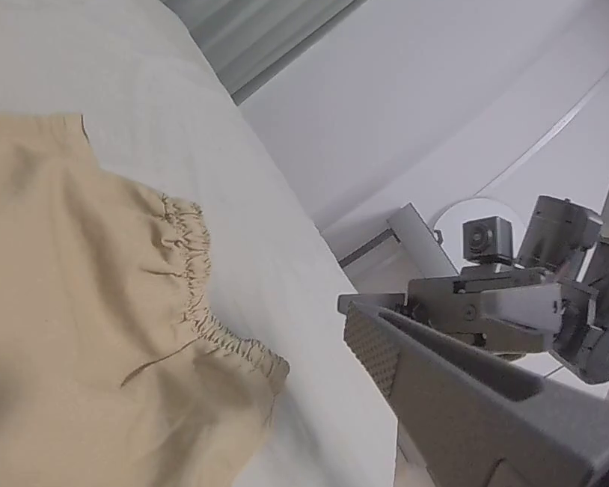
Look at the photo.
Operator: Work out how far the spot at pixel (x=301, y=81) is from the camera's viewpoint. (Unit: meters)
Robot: approx. 2.087 meters
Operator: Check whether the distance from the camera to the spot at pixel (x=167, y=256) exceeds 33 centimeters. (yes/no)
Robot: no
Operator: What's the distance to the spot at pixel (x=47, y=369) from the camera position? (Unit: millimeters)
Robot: approx. 135 millimeters
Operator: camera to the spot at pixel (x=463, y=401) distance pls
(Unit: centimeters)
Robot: approx. 7.5 centimeters
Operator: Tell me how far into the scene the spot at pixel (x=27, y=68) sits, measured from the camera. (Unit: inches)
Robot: approx. 9.4 inches
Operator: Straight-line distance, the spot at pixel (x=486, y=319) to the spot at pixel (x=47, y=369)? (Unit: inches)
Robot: approx. 10.2 inches
